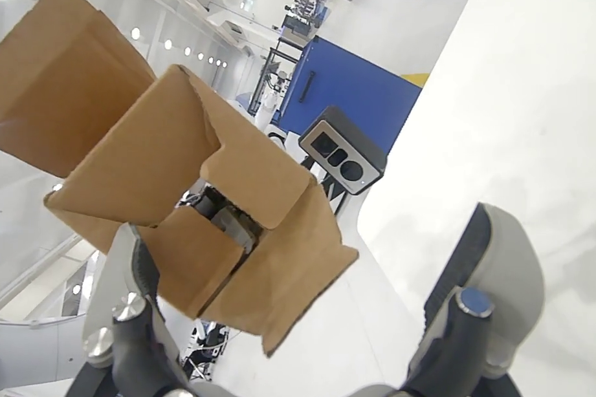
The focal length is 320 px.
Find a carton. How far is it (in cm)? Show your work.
Position in the image: (65, 97)
Opposite edges: (95, 245), (221, 98)
Apparent span = √((221 − 95)² + (245 − 98)²) = 194 px
True span ≈ 8.4 cm
Depth = focal length × true span ÷ apparent span = 320 × 8.4 ÷ 194 = 13.9 cm
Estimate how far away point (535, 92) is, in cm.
32.7
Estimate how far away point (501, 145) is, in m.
0.345
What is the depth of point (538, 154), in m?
0.296
